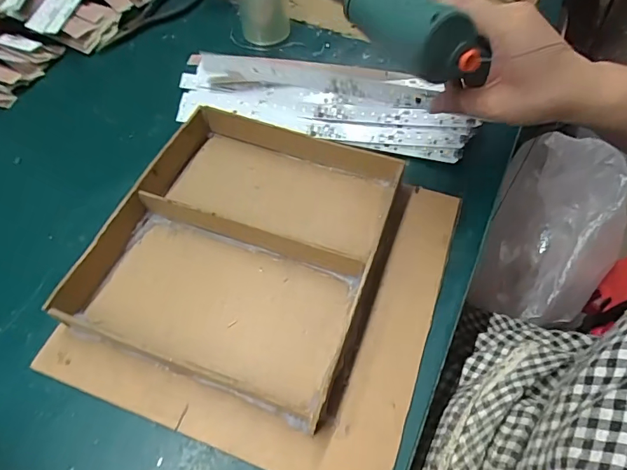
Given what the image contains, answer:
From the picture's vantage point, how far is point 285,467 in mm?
269

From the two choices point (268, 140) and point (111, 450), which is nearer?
point (111, 450)

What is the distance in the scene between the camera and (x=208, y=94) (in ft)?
1.490

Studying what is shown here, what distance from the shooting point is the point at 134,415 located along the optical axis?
28.8cm

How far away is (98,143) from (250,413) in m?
0.315

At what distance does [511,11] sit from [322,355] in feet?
0.901

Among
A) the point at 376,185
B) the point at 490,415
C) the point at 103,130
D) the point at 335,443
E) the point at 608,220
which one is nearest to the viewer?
the point at 335,443

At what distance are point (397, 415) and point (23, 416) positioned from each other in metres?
0.253

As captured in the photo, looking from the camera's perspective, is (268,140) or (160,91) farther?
(160,91)

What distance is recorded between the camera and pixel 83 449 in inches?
10.98

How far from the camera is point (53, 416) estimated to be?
28.9cm

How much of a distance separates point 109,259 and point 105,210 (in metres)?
0.070

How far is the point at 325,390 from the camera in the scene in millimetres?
262

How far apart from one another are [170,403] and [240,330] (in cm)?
6.7

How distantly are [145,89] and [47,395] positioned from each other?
32.1 cm

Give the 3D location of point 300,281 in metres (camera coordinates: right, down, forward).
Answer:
(-0.010, 0.037, 0.341)

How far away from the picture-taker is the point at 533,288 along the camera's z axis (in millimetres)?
753

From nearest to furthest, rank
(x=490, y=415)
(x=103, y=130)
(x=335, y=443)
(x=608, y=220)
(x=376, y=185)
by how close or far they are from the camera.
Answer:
(x=335, y=443) → (x=490, y=415) → (x=376, y=185) → (x=103, y=130) → (x=608, y=220)

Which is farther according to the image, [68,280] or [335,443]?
[68,280]

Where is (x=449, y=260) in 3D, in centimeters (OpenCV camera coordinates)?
(11.2, 2.1, 35.1)

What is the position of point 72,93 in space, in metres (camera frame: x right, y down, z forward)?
(-0.269, -0.159, 0.477)

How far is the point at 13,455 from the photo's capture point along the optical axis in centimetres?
27.7

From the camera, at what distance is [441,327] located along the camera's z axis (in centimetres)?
32.0
